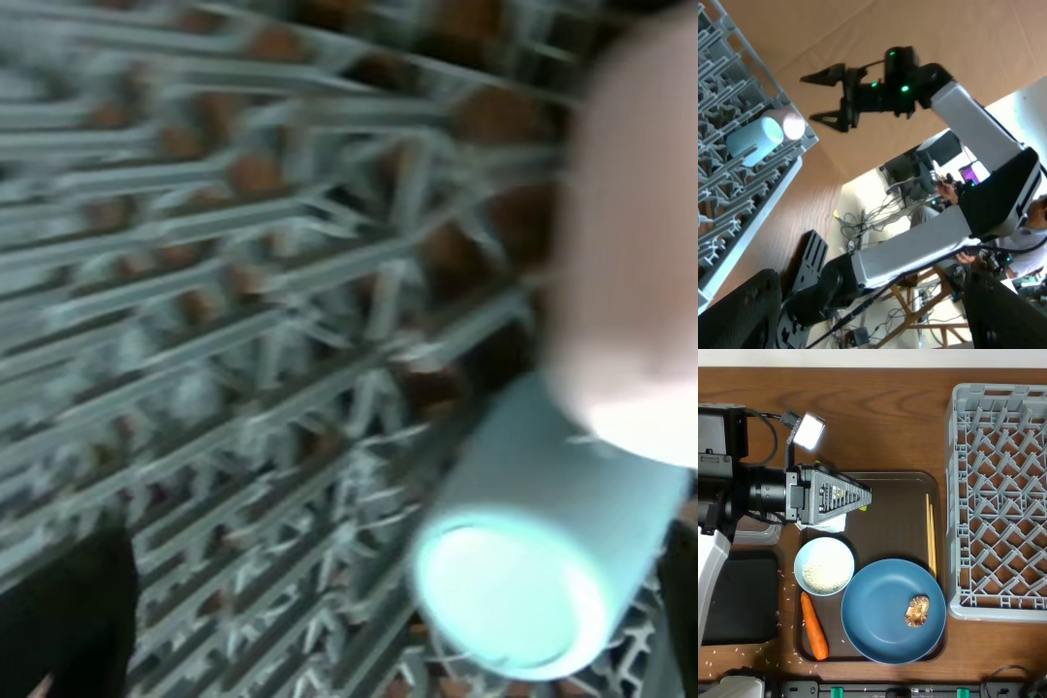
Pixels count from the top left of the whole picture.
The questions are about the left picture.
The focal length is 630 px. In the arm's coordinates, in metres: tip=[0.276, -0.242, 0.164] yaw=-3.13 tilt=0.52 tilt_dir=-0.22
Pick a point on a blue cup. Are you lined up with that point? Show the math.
Blue cup: pixel (537, 515)
Spot straight below the gripper: (620, 327)
Gap right in the image: about 0.001 m
Gap up in the image: about -0.028 m
Image right, in the arm's axes = (cos(yaw), sin(yaw)) = (cos(-3.13), sin(-3.13)) = (-1.000, -0.012)
Image up, in the arm's axes = (-sin(yaw), cos(yaw)) = (0.012, -1.000)
Move = gap right * image right + gap up * image up = 0.001 * (-1.000, -0.012) + (-0.028) * (0.012, -1.000) = (-0.001, 0.028) m
New position = tip + move = (0.276, -0.242) + (-0.001, 0.028) = (0.275, -0.214) m
Length of the move = sqrt((-0.001)^2 + 0.028^2) = 0.028 m
Lined up (within 0.02 m)? 0.028 >= 0.02, so no
